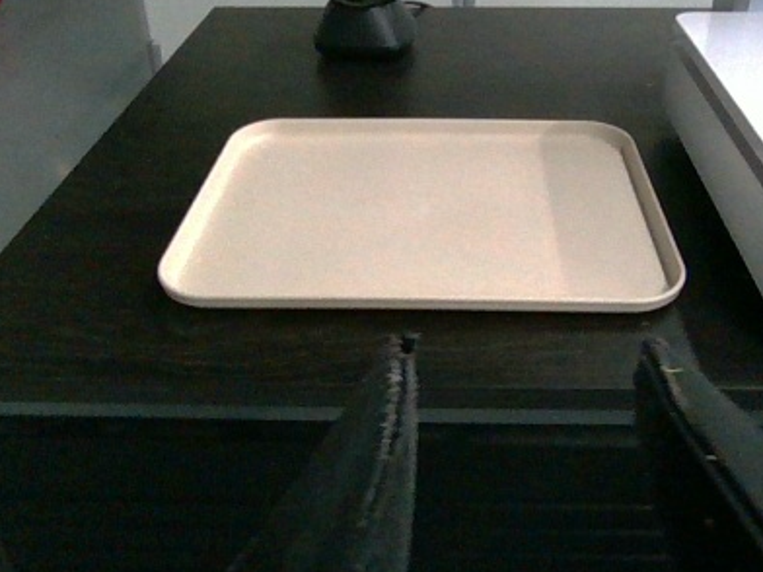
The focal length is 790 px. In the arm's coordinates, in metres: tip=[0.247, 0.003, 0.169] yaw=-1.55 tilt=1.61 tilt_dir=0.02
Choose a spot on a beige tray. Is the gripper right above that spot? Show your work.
Beige tray: at (483, 214)
Going straight down, the gripper lands: below the image
Offset right in the image: about 0.016 m
Offset up in the image: about 0.367 m
Image right, in the arm's axes = (cos(yaw), sin(yaw)) = (cos(-1.55), sin(-1.55)) = (0.021, -1.000)
Image up, in the arm's axes = (-sin(yaw), cos(yaw)) = (1.000, 0.021)
Move = offset right * image right + offset up * image up = 0.016 * (0.021, -1.000) + 0.367 * (1.000, 0.021) = (0.367, -0.008) m
Goal = tip + move = (0.247, 0.003) + (0.367, -0.008) = (0.614, -0.005) m
Distance to move = sqrt(0.367^2 + (-0.008)^2) = 0.367 m
Lined up (within 0.02 m)? 0.367 >= 0.02, so no
